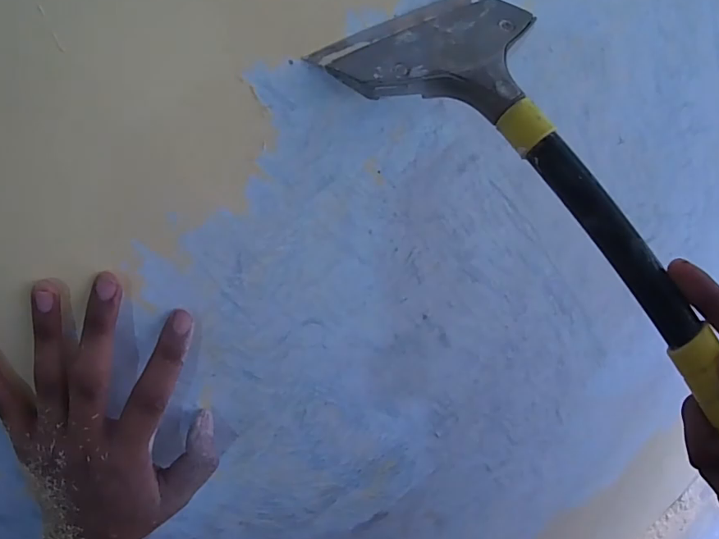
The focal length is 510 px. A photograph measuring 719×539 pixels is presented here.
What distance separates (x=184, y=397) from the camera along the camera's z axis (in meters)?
0.267

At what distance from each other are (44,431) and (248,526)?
0.614ft

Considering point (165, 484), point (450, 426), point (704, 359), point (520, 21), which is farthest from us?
point (450, 426)

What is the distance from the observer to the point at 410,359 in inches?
12.81

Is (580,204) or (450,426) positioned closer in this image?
(580,204)

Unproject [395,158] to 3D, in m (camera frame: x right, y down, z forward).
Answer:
(0.019, -0.057, 0.255)

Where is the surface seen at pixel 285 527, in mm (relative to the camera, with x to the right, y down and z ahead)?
(-57, 207, 362)

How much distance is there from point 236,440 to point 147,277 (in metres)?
0.127

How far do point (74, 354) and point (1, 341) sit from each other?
0.153ft

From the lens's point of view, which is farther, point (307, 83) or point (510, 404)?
point (510, 404)

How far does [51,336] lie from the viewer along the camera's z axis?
0.683 ft

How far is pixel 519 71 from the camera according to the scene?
10.35 inches

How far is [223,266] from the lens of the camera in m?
0.241

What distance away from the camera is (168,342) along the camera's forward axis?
0.231m

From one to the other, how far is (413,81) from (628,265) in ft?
0.402

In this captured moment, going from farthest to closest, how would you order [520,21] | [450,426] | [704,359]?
[450,426] > [520,21] > [704,359]

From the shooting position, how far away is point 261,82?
211 mm

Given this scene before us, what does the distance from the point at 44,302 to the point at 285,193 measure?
0.417 feet

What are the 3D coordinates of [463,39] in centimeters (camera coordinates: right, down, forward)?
(4.9, -10.5, 21.2)

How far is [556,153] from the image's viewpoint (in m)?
0.199

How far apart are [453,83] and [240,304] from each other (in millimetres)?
150

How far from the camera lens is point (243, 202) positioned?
23.0cm

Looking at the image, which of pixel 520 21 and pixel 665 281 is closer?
pixel 665 281
